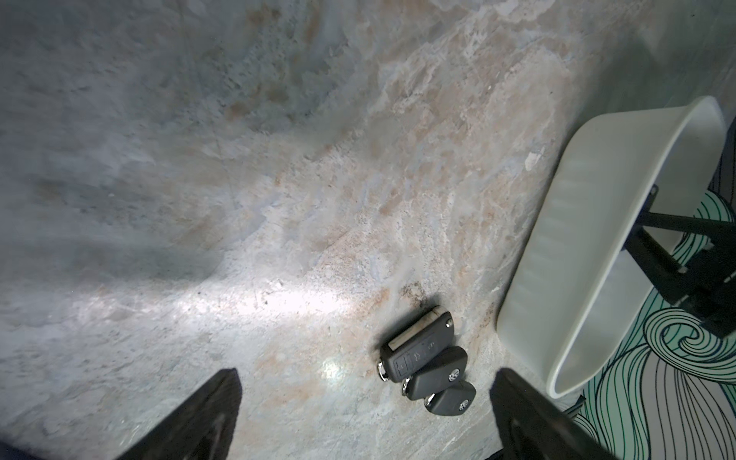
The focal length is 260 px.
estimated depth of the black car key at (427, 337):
7.4 in.
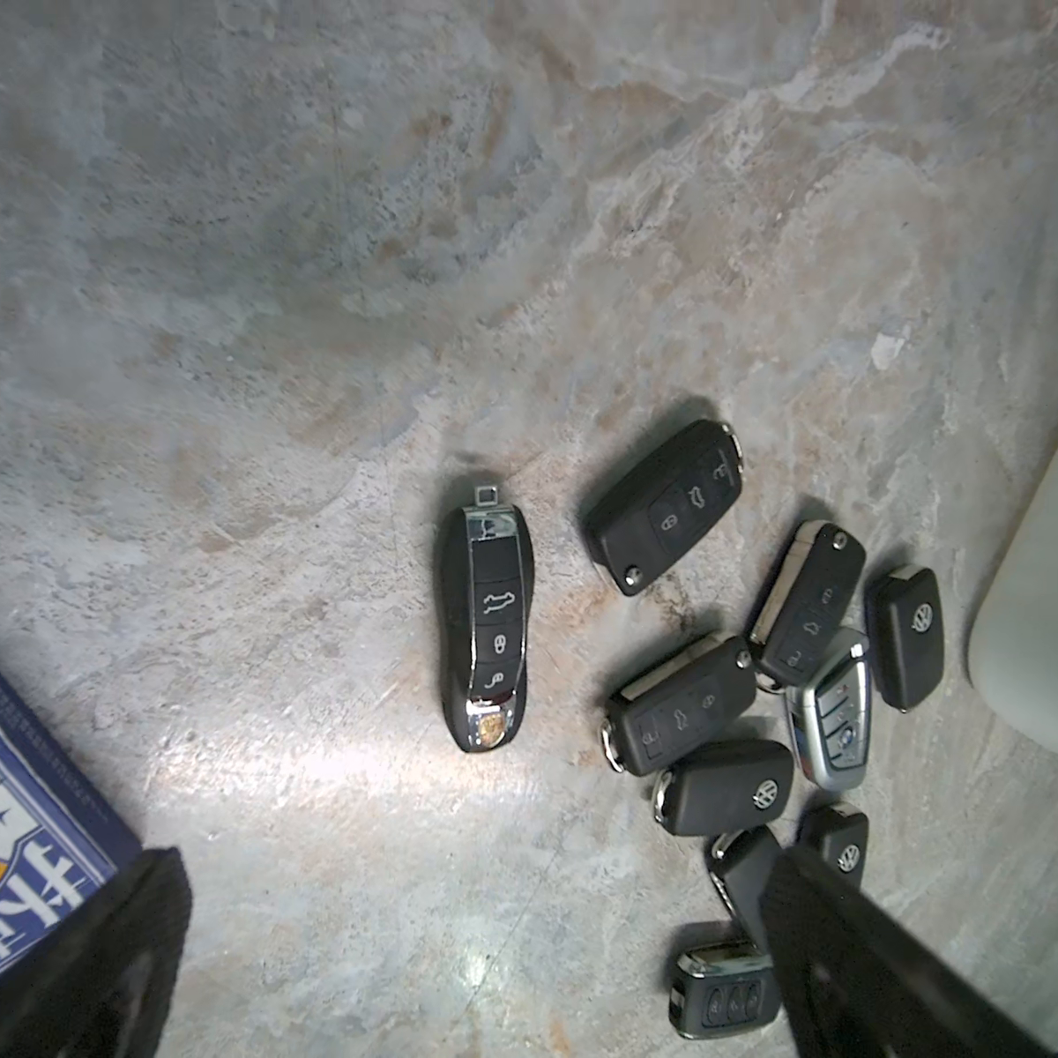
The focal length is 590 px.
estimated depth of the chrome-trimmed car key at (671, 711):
8.6 in.
